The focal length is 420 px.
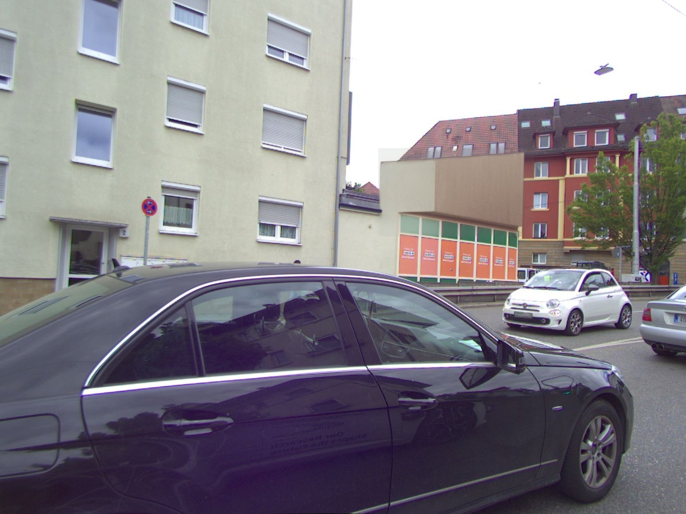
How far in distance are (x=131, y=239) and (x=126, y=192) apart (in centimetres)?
122

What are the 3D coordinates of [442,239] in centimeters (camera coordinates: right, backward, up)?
(426, -1828, 71)

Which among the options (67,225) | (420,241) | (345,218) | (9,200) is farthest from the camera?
(420,241)

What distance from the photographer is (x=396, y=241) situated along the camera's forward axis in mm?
16776

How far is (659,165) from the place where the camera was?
24102 mm

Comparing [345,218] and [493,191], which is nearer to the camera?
[345,218]

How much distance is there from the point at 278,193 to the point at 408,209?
5.63 meters

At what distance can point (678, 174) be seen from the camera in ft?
77.5

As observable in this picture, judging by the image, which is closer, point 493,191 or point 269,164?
point 269,164

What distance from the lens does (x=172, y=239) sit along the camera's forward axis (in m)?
11.9

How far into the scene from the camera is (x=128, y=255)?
11.1m

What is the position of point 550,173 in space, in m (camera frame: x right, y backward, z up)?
(22.95, -47.55, 8.89)

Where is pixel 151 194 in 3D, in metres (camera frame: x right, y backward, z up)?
(-5.30, -11.58, 1.67)

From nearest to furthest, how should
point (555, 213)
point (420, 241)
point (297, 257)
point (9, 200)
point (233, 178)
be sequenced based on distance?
1. point (9, 200)
2. point (233, 178)
3. point (297, 257)
4. point (420, 241)
5. point (555, 213)

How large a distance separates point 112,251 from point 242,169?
14.4ft

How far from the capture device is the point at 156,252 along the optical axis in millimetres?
11657

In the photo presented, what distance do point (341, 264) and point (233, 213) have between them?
173 inches

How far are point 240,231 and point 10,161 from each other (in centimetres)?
590

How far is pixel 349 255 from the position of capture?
15.5 m

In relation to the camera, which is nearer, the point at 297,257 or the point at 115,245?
the point at 115,245

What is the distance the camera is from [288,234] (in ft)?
47.2

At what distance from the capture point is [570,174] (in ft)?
151

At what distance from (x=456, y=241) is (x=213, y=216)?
10.8 meters
